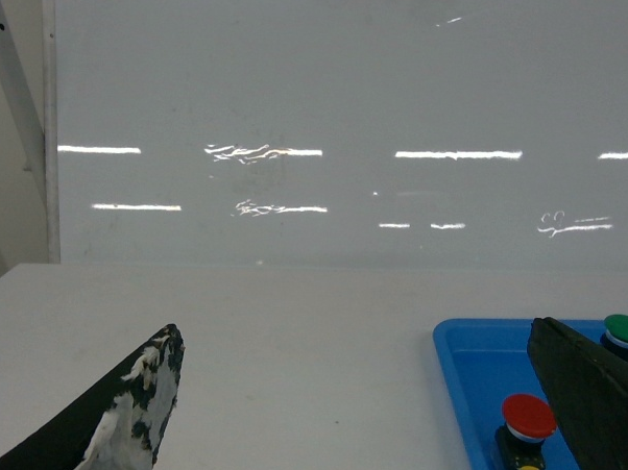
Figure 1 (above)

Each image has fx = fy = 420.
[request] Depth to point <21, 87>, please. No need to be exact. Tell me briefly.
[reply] In camera coordinates, point <21, 87> has a depth of 64 centimetres.
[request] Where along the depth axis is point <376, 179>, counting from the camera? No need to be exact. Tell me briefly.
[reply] The distance from the camera to point <376, 179> is 64 centimetres.
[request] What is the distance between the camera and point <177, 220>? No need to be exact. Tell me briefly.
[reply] The scene depth at point <177, 220> is 67 centimetres.
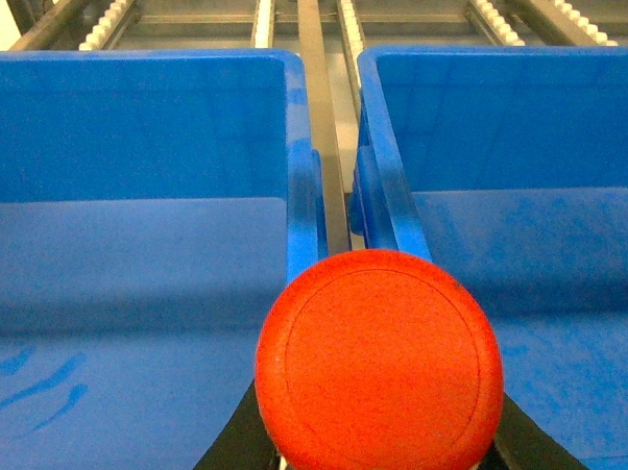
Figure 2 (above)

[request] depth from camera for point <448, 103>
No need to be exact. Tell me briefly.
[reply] Measured from the camera, point <448, 103> is 37 centimetres away.
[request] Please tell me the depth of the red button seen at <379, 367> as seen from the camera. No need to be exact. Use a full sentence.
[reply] From the viewpoint of this photo, the red button seen at <379, 367> is 6 centimetres away.
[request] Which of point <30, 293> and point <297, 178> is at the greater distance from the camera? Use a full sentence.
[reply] Between point <30, 293> and point <297, 178>, the one lying at greater depth is point <30, 293>.
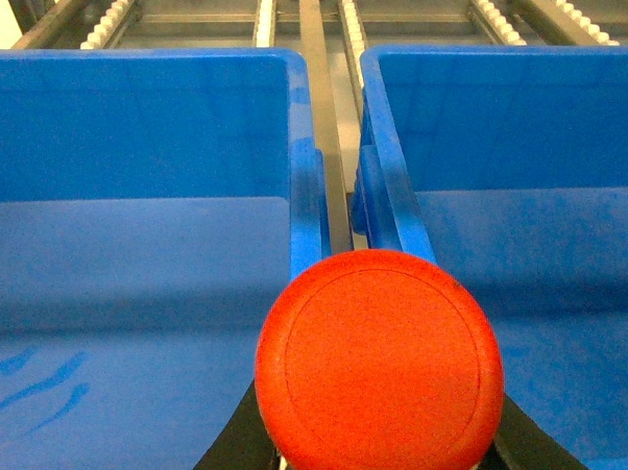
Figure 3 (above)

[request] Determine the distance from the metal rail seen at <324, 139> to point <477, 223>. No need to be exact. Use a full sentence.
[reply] A string stretched from the metal rail seen at <324, 139> to point <477, 223> would measure 19 centimetres.
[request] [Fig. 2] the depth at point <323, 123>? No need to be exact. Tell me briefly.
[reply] The distance from the camera to point <323, 123> is 51 centimetres.
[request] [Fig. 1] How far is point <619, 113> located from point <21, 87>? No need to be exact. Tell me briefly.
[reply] From point <619, 113> to point <21, 87> it is 87 centimetres.
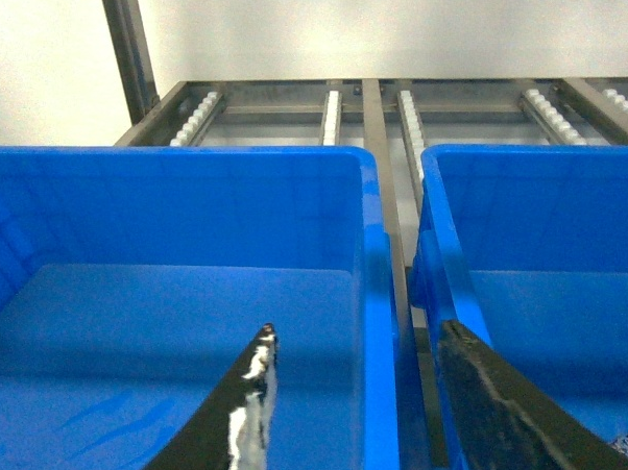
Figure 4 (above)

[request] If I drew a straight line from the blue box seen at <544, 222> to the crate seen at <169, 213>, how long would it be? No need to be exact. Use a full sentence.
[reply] The straight-line distance between the blue box seen at <544, 222> and the crate seen at <169, 213> is 39 centimetres.
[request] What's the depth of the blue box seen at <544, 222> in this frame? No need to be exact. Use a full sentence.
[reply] Measured from the camera, the blue box seen at <544, 222> is 43 centimetres away.
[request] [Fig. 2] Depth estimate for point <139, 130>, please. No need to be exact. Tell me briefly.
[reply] Looking through the camera, point <139, 130> is about 38 centimetres away.
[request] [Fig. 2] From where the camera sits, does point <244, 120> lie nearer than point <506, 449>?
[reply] No
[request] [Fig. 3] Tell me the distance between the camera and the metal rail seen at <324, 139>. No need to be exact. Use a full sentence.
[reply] Measured from the camera, the metal rail seen at <324, 139> is 49 centimetres away.
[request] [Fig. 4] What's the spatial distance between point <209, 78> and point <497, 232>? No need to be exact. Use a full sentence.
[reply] In the real scene, point <209, 78> and point <497, 232> are separated by 79 centimetres, point to point.
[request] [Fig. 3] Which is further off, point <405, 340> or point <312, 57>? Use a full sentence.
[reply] Of point <405, 340> and point <312, 57>, the one farther from the camera is point <312, 57>.
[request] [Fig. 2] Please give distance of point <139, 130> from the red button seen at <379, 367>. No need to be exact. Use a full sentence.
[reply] Between point <139, 130> and the red button seen at <379, 367>, the distance is 37 centimetres.
